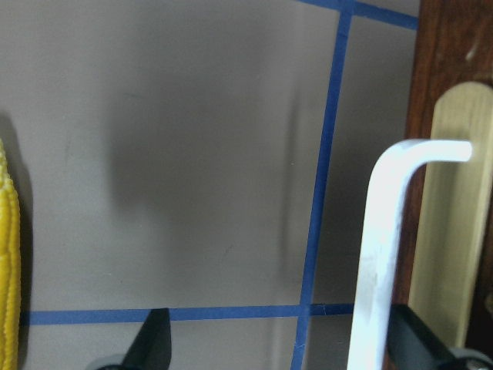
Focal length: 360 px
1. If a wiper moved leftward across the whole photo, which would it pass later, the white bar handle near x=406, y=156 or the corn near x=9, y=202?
The corn.
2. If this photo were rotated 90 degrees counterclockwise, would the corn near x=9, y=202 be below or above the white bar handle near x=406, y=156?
Below.
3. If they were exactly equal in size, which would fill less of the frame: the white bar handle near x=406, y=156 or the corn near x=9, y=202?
The corn.
